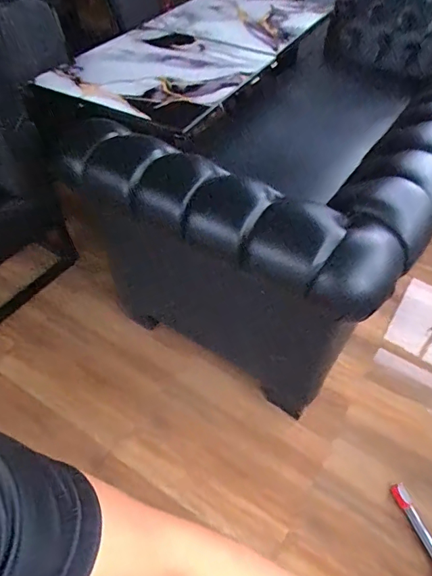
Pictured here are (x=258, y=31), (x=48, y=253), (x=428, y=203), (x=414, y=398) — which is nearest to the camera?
(x=428, y=203)

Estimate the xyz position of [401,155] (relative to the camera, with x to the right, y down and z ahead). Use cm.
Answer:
(47.7, -34.0, 106.6)

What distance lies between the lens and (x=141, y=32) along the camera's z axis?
1.835 m

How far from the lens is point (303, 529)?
125.7cm

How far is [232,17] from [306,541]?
2.277m

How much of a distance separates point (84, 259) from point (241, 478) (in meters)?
0.986

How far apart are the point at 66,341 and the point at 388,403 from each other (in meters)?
1.241

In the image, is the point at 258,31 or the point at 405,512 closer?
the point at 405,512

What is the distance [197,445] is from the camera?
4.623 feet

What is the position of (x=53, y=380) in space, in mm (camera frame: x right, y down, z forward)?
(-637, 362, 1691)

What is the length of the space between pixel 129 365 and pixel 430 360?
1.530 m

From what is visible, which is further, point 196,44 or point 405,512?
point 196,44

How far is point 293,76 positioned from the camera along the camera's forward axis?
2466mm

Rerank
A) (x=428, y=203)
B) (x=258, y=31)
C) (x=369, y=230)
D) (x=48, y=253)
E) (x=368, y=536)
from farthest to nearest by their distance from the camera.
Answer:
(x=258, y=31) > (x=48, y=253) > (x=368, y=536) > (x=428, y=203) > (x=369, y=230)

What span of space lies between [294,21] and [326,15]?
0.908 ft

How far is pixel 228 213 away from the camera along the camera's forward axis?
3.621 ft

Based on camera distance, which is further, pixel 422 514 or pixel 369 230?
pixel 422 514

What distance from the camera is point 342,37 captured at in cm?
237.7

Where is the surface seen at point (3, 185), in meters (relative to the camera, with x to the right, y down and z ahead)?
(-0.696, -0.337, 1.417)

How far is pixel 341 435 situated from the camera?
4.716 feet

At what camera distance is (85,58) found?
1.638 metres

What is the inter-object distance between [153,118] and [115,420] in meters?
1.034

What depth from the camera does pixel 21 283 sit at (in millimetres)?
1785
